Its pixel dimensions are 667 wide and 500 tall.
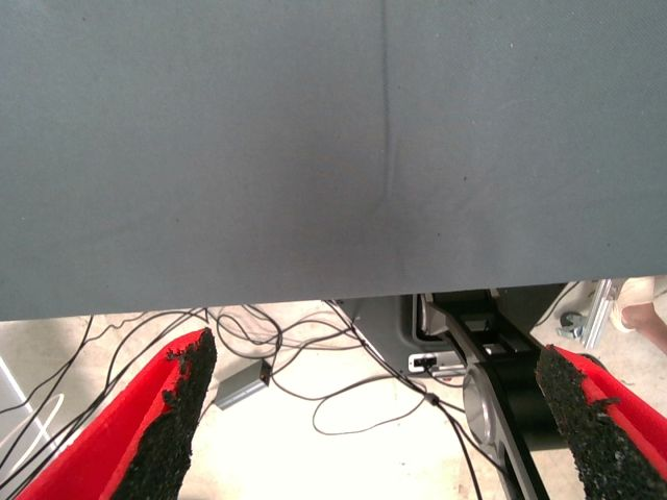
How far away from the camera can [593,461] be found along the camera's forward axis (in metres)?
0.08

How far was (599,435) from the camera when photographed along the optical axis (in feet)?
0.24

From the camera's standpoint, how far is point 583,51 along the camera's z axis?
0.21 metres

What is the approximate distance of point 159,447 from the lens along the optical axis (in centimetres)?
6.9

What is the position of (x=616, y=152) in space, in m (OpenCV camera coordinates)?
(0.160, -0.059, 0.232)

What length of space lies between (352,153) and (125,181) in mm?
129

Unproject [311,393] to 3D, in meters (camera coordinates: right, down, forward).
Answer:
(-0.109, 0.516, 1.500)

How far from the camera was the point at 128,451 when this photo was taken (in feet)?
0.20

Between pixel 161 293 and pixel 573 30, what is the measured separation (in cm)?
27.9

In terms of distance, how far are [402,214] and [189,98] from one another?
134 mm

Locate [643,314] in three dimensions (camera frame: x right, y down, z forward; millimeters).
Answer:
(929, 184, 1229)

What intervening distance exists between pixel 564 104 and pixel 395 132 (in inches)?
3.65

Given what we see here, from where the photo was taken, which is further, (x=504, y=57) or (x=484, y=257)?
(x=484, y=257)

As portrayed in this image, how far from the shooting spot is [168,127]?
0.706 feet

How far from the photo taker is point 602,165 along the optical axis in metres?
0.23

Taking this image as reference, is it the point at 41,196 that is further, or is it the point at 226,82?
the point at 41,196

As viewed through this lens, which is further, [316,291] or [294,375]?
[294,375]

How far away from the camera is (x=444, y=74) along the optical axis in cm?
20.8

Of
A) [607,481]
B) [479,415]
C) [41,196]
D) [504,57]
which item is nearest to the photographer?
[607,481]

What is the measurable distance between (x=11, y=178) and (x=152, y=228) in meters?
0.08

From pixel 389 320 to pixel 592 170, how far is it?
2.481 ft

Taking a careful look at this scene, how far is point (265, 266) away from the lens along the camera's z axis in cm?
25.6

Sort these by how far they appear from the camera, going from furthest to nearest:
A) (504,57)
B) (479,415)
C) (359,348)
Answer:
(359,348) → (479,415) → (504,57)
